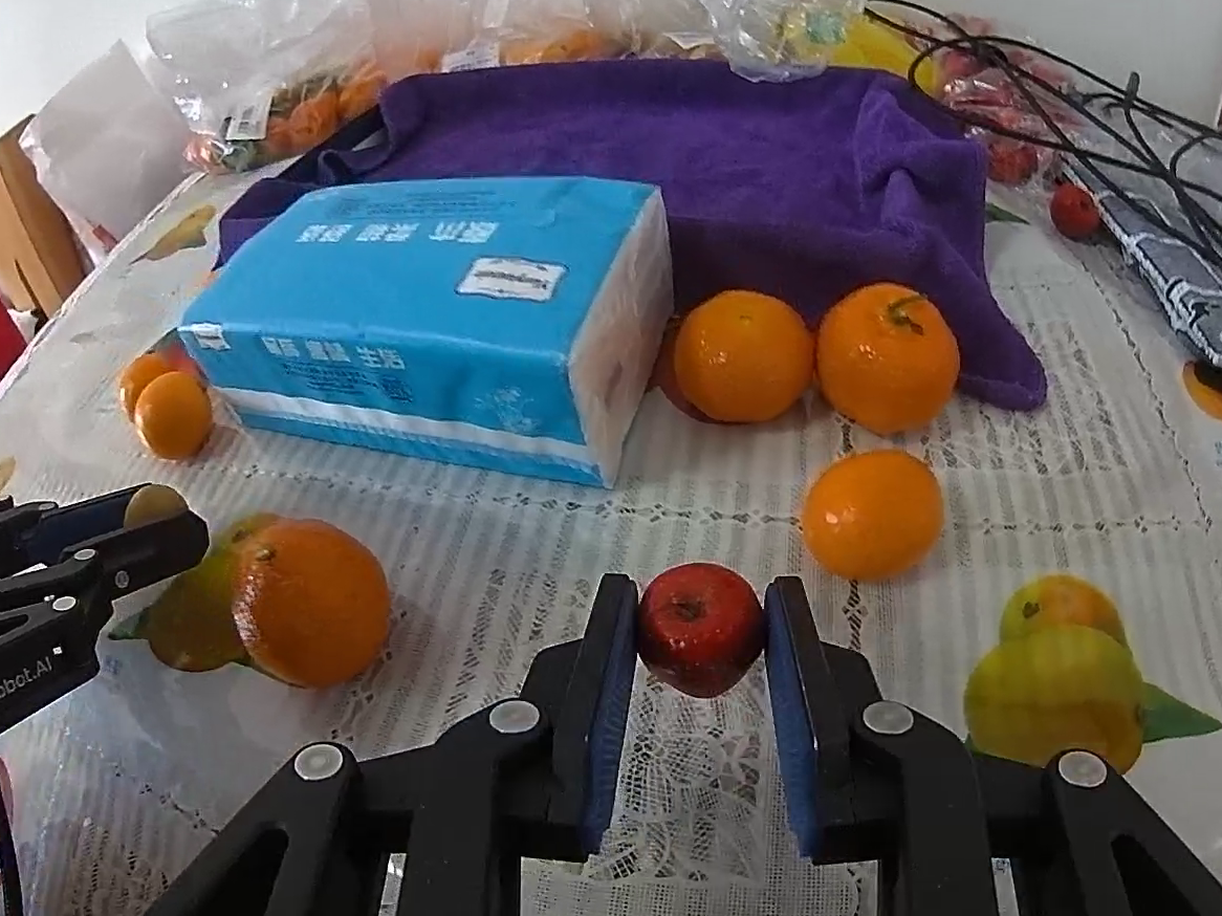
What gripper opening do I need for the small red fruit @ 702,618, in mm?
~22 mm
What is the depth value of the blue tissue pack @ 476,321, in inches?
~5.9 in
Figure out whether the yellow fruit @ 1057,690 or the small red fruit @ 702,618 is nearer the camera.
the small red fruit
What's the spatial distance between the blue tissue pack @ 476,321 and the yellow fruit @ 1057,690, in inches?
~6.8 in
